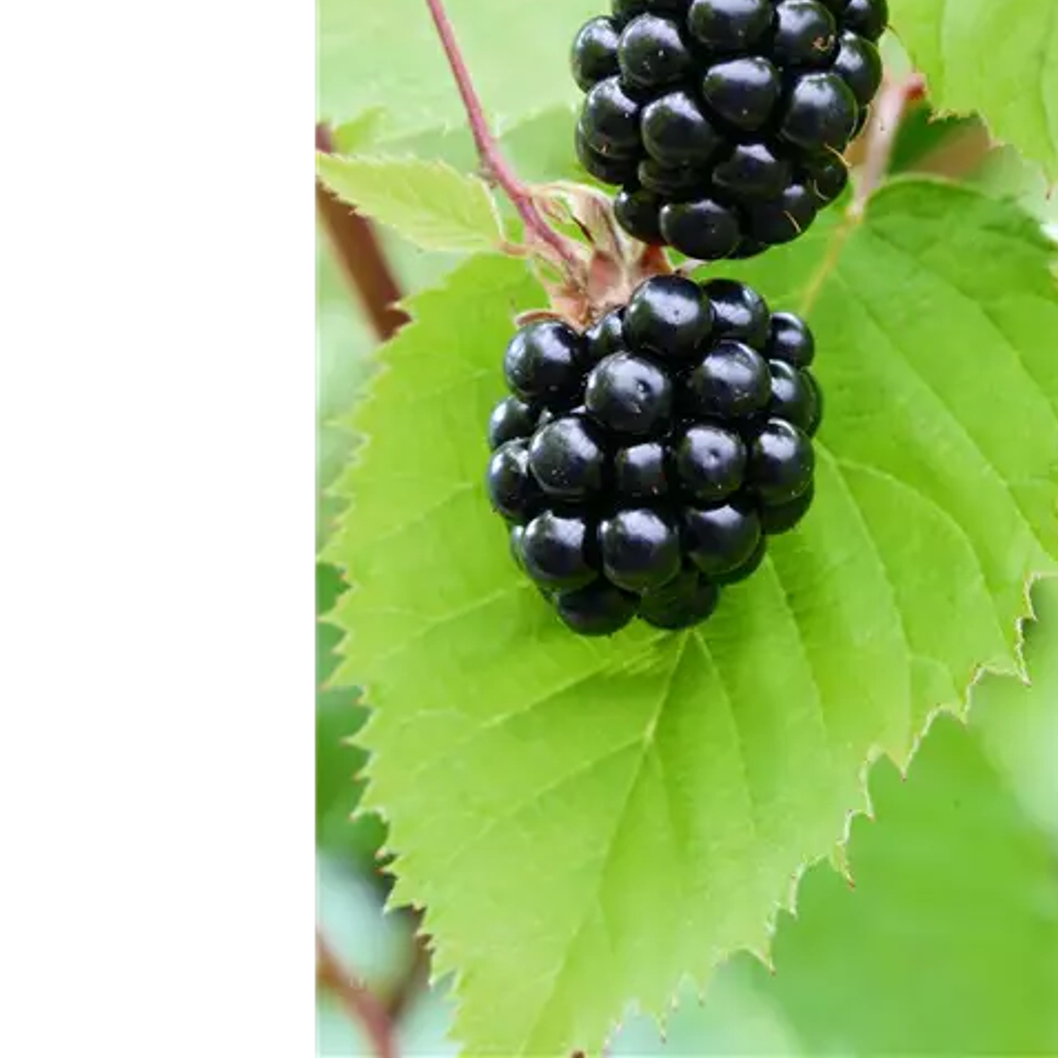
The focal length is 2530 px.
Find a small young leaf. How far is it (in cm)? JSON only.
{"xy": [418, 200], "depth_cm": 18.8}
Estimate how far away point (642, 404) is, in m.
0.18
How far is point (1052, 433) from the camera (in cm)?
20.6
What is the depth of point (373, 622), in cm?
20.8
